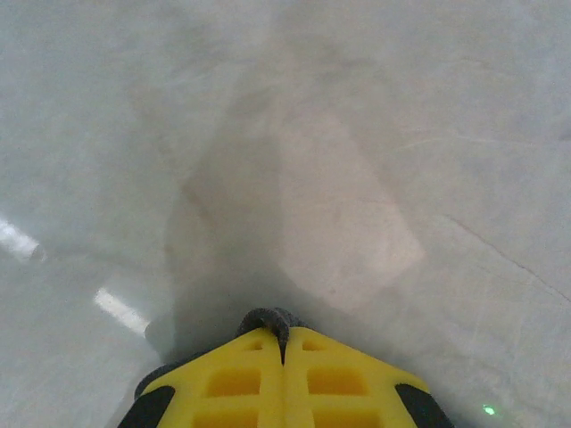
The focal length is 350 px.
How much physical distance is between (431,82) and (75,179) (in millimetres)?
101

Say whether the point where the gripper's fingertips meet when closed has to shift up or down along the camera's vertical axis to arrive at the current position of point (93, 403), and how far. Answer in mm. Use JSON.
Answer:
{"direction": "down", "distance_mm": 28}

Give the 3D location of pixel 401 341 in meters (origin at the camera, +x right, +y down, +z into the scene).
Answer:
(0.048, 0.050, 0.138)

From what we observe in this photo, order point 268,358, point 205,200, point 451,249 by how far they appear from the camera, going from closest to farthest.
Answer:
point 268,358, point 205,200, point 451,249

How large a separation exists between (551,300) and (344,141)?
0.407 ft

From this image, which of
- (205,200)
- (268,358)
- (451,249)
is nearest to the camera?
(268,358)

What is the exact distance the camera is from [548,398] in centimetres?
17.8

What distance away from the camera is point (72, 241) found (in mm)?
94

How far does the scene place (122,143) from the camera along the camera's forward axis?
0.088m

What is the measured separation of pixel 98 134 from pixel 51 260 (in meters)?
0.038

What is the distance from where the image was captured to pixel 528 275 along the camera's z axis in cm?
14.1

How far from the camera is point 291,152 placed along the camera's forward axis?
9.9cm

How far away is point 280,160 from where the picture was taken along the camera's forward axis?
99mm

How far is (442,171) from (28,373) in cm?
14.4

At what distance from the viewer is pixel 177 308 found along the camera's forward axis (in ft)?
0.358

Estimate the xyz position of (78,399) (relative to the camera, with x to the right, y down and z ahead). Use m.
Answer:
(-0.066, 0.061, 0.113)

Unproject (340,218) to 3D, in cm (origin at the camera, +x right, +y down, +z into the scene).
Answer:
(1.9, 0.1, 11.1)

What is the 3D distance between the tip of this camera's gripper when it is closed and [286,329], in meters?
0.009

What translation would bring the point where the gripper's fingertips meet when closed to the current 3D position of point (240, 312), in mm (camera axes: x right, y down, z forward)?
(-14, -3, 22)

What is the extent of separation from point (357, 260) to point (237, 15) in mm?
81

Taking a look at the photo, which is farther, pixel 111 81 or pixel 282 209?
pixel 282 209

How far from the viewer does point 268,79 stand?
0.298 ft

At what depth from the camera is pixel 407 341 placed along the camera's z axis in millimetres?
138

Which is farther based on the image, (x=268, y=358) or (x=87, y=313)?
(x=87, y=313)

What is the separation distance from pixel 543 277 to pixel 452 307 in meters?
0.043

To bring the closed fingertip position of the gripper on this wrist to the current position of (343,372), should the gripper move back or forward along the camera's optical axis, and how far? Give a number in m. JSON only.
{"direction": "back", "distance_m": 0.022}

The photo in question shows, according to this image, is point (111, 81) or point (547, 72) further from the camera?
point (547, 72)
